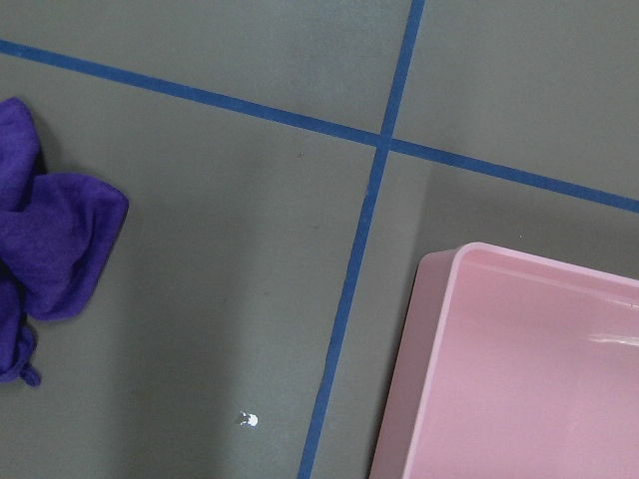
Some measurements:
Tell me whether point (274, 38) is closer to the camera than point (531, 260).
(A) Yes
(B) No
(B) No
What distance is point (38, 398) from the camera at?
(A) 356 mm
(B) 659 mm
(A) 356 mm
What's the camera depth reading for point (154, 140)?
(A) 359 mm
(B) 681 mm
(A) 359 mm
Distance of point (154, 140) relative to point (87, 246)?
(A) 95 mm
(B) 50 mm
(A) 95 mm
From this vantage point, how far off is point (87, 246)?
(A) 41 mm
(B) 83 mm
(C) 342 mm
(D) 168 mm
(C) 342 mm
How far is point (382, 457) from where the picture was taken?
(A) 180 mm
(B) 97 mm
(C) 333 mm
(C) 333 mm
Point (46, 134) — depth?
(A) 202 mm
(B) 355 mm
(B) 355 mm
